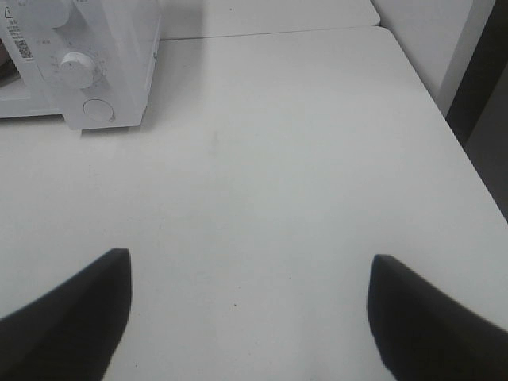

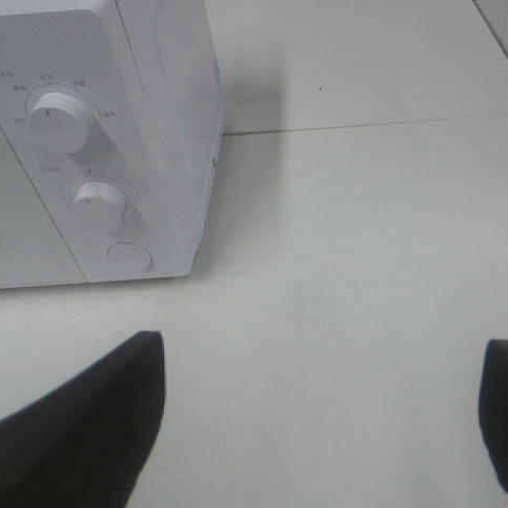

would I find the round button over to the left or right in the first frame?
Left
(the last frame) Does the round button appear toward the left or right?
Left
